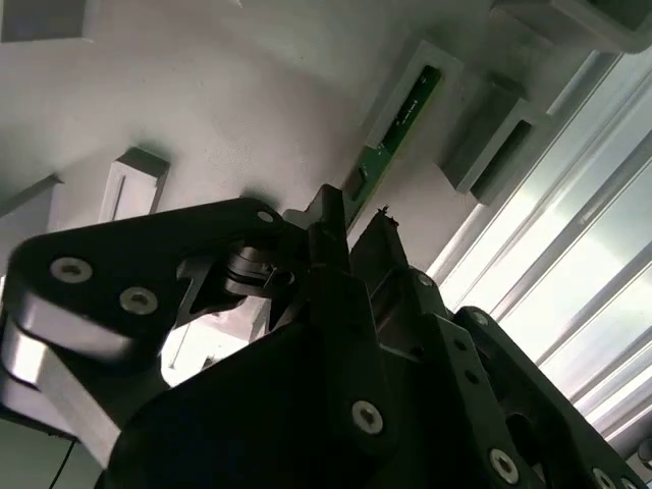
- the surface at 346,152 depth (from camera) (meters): 0.157
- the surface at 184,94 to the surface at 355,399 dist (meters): 0.127
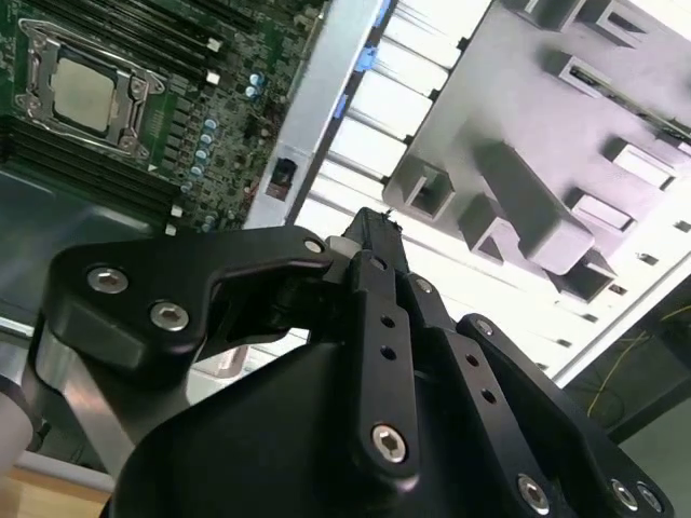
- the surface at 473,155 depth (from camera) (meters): 0.346
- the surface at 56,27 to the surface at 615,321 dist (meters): 0.554
